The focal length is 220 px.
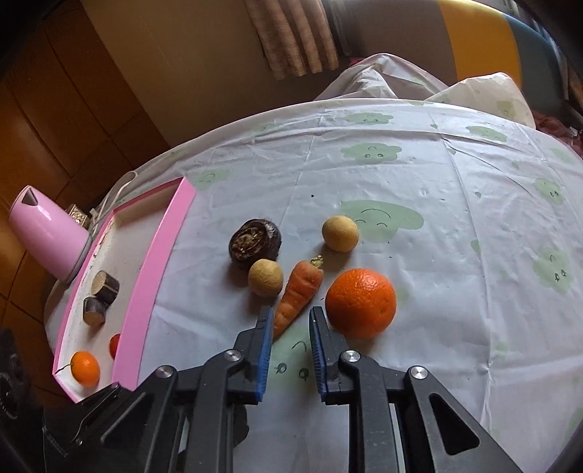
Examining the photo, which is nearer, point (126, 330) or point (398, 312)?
point (398, 312)

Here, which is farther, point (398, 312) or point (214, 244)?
point (214, 244)

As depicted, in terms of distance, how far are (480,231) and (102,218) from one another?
2.070 feet

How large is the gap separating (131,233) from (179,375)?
305mm

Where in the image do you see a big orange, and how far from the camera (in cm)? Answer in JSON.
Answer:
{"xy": [361, 302], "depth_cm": 10.5}

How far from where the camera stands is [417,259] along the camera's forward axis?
13.9 cm

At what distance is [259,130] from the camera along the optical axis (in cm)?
32.4

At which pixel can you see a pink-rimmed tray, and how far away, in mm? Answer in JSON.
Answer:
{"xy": [146, 291], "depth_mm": 179}

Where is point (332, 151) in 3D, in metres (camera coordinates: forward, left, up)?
(0.239, -0.049, 0.119)

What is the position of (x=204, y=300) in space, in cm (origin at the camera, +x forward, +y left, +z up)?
(17.5, 7.1, -3.9)

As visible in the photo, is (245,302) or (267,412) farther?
(245,302)

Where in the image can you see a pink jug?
(47, 237)

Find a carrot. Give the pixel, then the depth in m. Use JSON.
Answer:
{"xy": [299, 291], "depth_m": 0.139}

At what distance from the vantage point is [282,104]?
1.03m

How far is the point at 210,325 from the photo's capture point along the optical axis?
0.16 meters

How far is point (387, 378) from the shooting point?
68mm

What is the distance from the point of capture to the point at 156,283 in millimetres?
195

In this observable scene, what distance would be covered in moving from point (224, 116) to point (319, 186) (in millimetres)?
1322

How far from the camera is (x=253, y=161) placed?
0.28 metres

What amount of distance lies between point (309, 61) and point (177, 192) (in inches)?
34.01

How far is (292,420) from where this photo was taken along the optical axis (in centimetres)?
10.4
